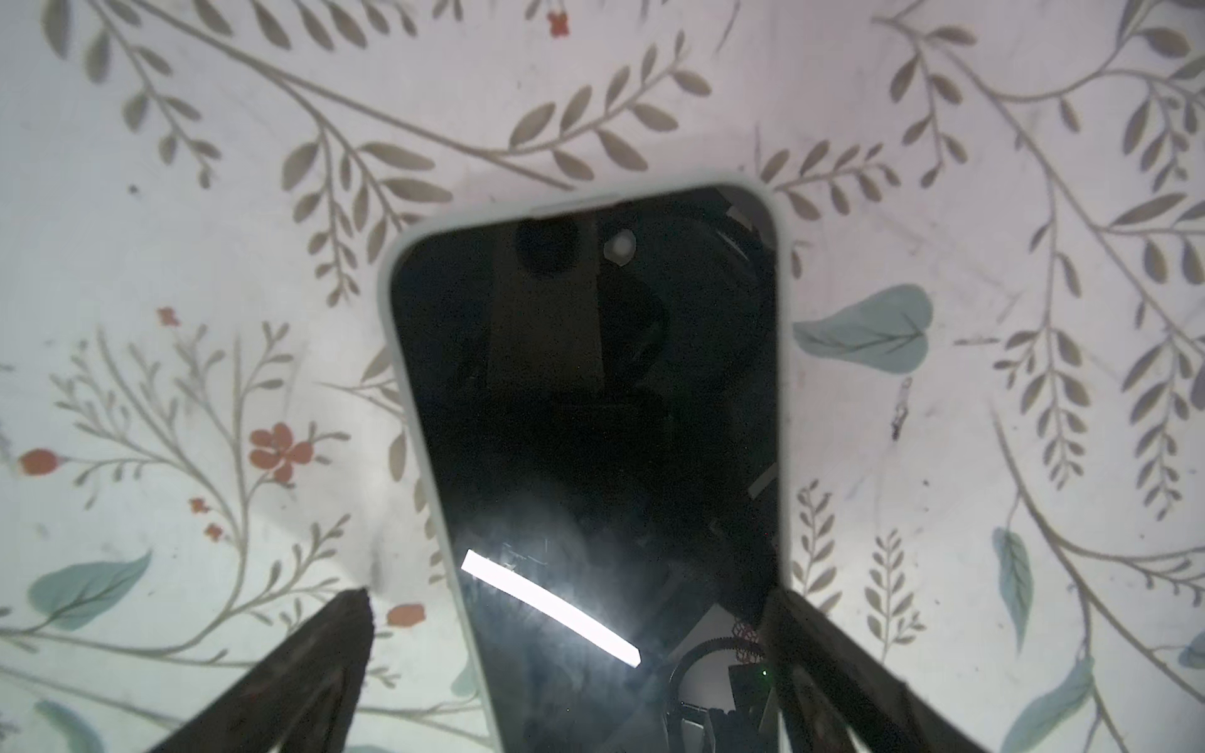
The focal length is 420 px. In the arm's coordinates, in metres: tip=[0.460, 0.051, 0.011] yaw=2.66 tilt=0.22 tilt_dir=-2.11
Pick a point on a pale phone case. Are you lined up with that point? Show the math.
Pale phone case: pixel (390, 306)
Spot straight below the gripper: (562, 584)
Error right in the image ≈ -0.034 m
Error up in the image ≈ 0.063 m
Image right, in the arm's axes = (cos(yaw), sin(yaw)) = (cos(2.66), sin(2.66)) = (-0.886, 0.463)
Image up, in the arm's axes = (-sin(yaw), cos(yaw)) = (-0.463, -0.886)
Move = error right · image right + error up · image up = -0.034 · (-0.886, 0.463) + 0.063 · (-0.463, -0.886) = (0.001, -0.072) m
Target = tip + move = (0.460, 0.051) + (0.001, -0.072) = (0.461, -0.021) m
Length of the move = √(0.001² + (-0.072)²) = 0.072 m
Lined up (within 0.02 m)? 0.072 ≥ 0.02, so no
